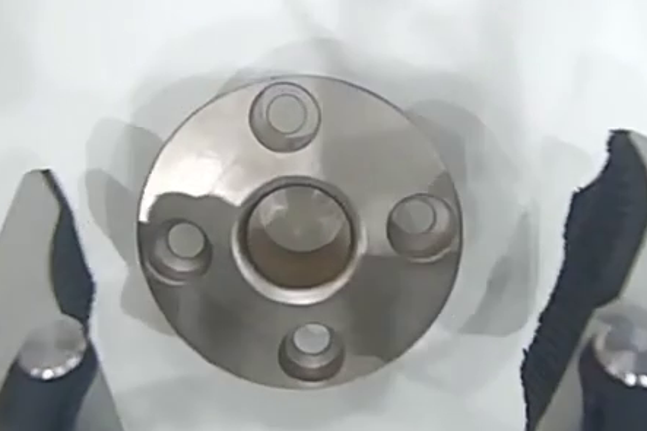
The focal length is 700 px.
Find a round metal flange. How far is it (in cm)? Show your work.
Pixel: (298, 211)
Endpoints: (163, 310), (437, 153)
Span in the image = sqrt((437 - 163)^2 + (310 - 153)^2) = 316 px
Physical span: about 5.3 cm
Distance from the camera = focal length * physical span / span in the image = 700 * 5.3 / 316 = 11.7 cm
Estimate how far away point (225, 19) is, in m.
0.134
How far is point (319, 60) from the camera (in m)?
0.135
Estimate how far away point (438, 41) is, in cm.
13.4
